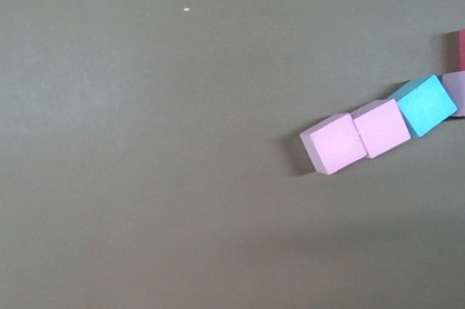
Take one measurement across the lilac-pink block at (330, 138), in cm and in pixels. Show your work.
Physical span ~ 6.9 cm
Edges: (322, 121), (345, 166)
Span in the image = sqrt((345 - 322)**2 + (166 - 121)**2) = 51 px
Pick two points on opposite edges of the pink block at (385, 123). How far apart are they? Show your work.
Physical span ~ 6.0 cm
Edges: (359, 135), (401, 117)
Span in the image = sqrt((401 - 359)**2 + (135 - 117)**2) = 46 px
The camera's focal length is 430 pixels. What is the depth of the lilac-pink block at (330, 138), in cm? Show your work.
Depth = focal length * physical span / span in the image = 430 * 6.9 / 51 = 58.2 cm
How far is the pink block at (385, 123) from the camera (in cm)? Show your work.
Depth = focal length * physical span / span in the image = 430 * 6.0 / 46 = 56.1 cm
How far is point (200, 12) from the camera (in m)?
0.610
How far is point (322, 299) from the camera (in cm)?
68.9
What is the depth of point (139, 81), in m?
0.629
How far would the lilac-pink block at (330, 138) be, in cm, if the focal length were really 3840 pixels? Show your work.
Depth = focal length * physical span / span in the image = 3840 * 6.9 / 51 = 519.5 cm
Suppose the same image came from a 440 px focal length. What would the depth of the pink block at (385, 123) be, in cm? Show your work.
Depth = focal length * physical span / span in the image = 440 * 6.0 / 46 = 57.4 cm
